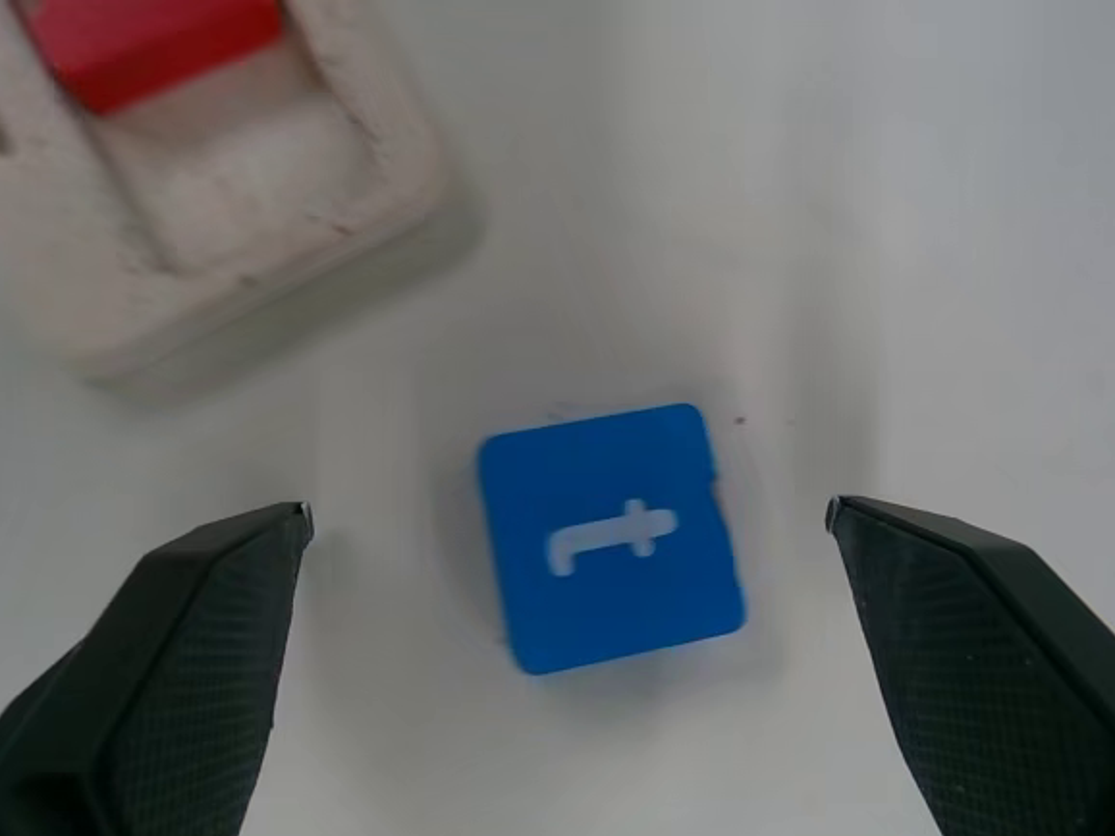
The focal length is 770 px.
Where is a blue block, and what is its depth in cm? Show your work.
Pixel: (606, 522)
Opposite edges: (586, 420), (633, 652)
Span in the image = sqrt((633 - 586)^2 + (652 - 420)^2) = 237 px
Actual span ≈ 3.1 cm
Distance = focal length * actual span / span in the image = 770 * 3.1 / 237 = 10.1 cm
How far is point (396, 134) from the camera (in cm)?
10.6
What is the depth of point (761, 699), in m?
0.108
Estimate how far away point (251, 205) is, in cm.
10.7
